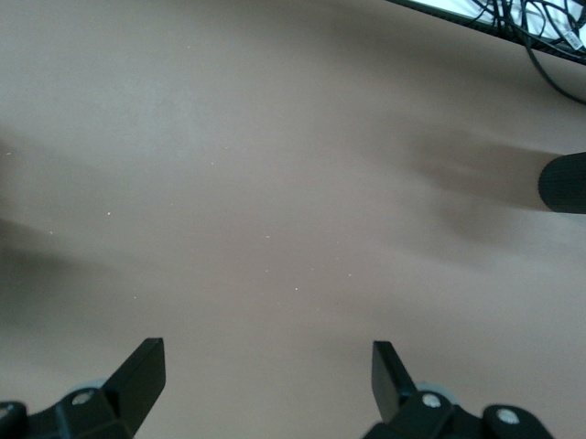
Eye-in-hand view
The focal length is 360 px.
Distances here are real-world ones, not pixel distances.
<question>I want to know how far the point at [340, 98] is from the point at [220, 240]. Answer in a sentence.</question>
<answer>The point at [220, 240] lies at a distance from the point at [340, 98] of about 0.30m.</answer>
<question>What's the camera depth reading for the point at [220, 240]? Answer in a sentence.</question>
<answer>As far as I can tell, the point at [220, 240] is 0.59m from the camera.</answer>
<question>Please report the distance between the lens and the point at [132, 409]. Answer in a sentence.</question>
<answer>The estimated depth of the point at [132, 409] from the camera is 0.12m.</answer>
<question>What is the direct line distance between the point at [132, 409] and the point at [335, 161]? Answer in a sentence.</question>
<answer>The 3D distance between the point at [132, 409] and the point at [335, 161] comes to 0.50m.</answer>
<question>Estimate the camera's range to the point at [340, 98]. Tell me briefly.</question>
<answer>The point at [340, 98] appears at a camera distance of 0.57m.</answer>
